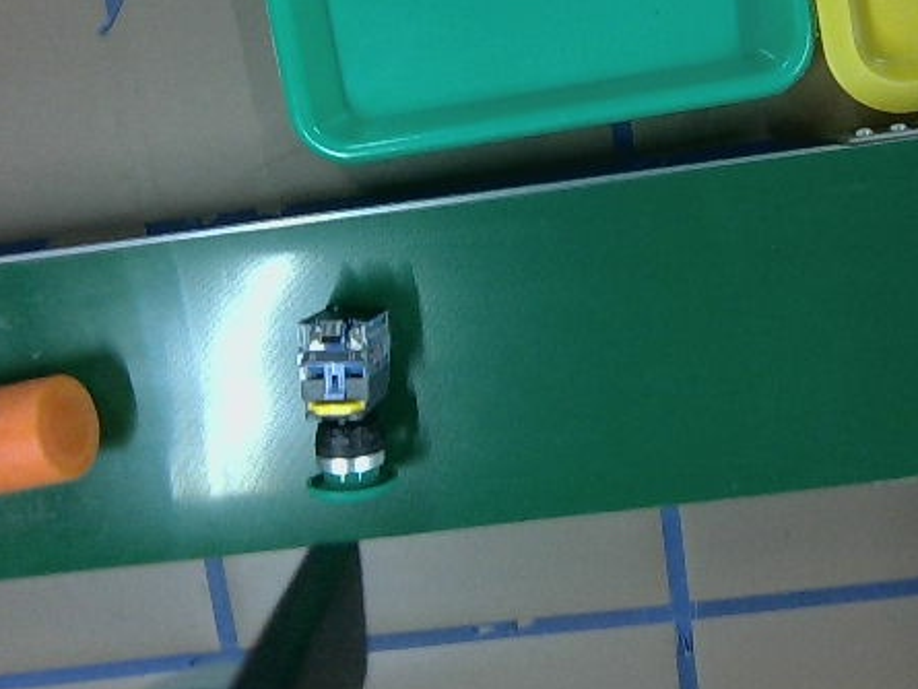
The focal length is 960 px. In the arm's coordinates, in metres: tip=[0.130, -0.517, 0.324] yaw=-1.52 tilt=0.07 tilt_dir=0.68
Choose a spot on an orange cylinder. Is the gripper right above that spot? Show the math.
Orange cylinder: pixel (29, 434)
Going straight down, the gripper lands at: (632, 312)
Offset right in the picture ≈ -0.257 m
Offset up in the picture ≈ -0.045 m
Picture right, in the arm's axes = (cos(yaw), sin(yaw)) = (cos(-1.52), sin(-1.52)) = (0.051, -0.999)
Picture up, in the arm's axes = (-sin(yaw), cos(yaw)) = (0.999, 0.051)
Move = offset right × picture right + offset up × picture up = -0.257 × (0.051, -0.999) + (-0.045) × (0.999, 0.051) = (-0.058, 0.254) m
Goal = tip + move = (0.130, -0.517) + (-0.058, 0.254) = (0.072, -0.263) m
Distance to move = √((-0.058)² + 0.254²) = 0.261 m
Lined up (within 0.02 m)? 0.261 ≥ 0.02, so no
